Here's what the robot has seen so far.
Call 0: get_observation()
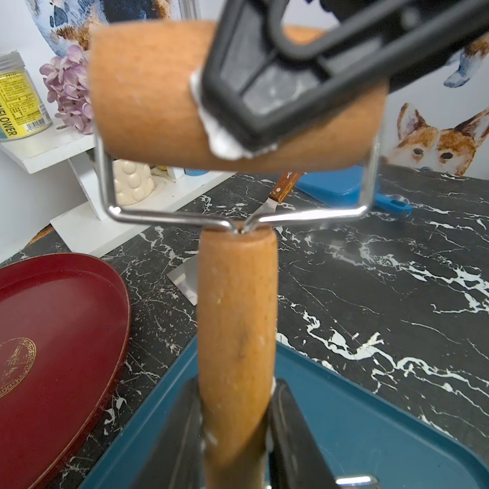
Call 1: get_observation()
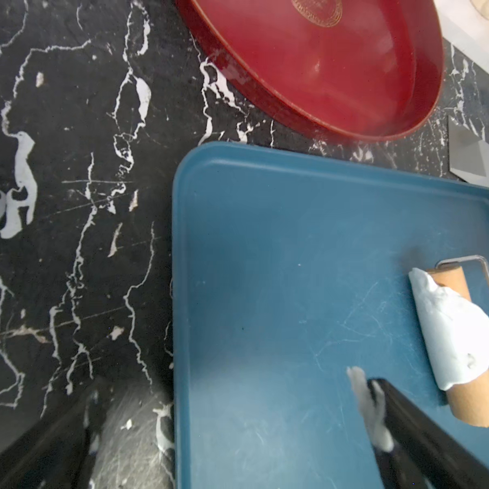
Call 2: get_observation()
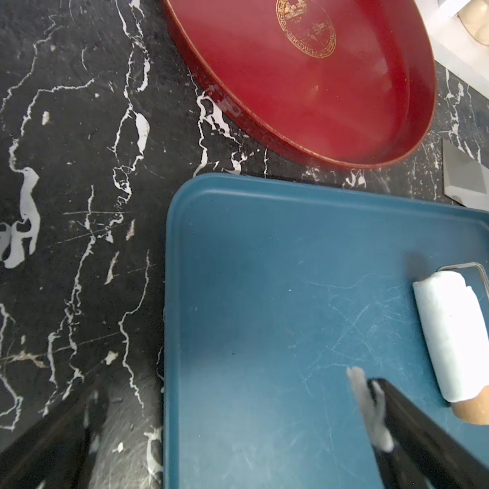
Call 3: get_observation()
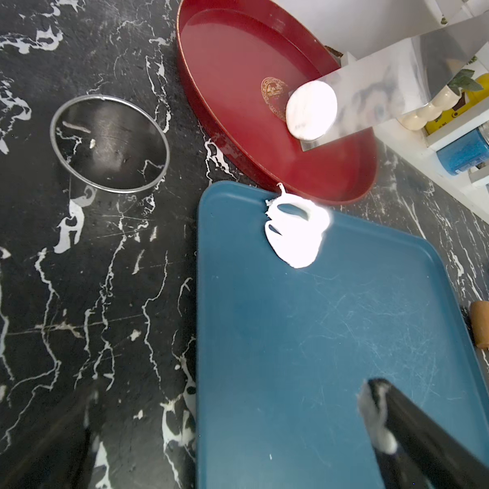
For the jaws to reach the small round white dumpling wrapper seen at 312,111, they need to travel 0.089 metres to the right, 0.068 metres up and 0.292 metres forward.
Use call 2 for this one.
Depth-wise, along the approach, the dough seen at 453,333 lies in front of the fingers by 0.099 metres.
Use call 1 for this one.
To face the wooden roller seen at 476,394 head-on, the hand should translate 0.176 metres to the right and 0.098 metres down.
